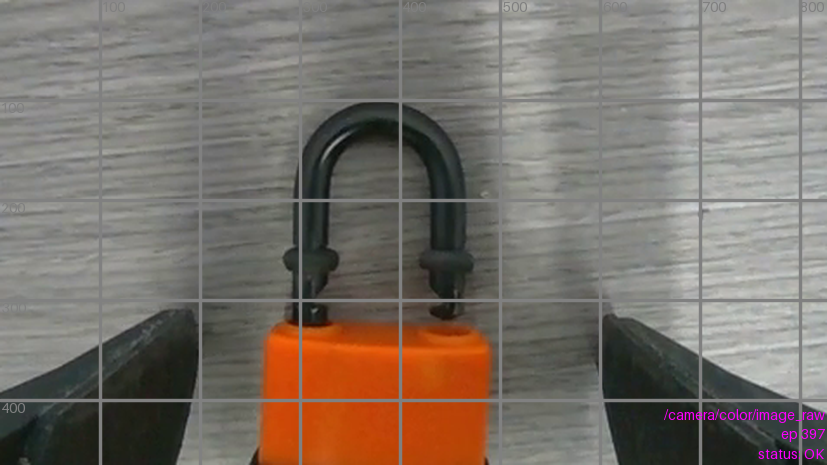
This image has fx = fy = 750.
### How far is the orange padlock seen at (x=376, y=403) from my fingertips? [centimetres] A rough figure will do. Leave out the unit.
2

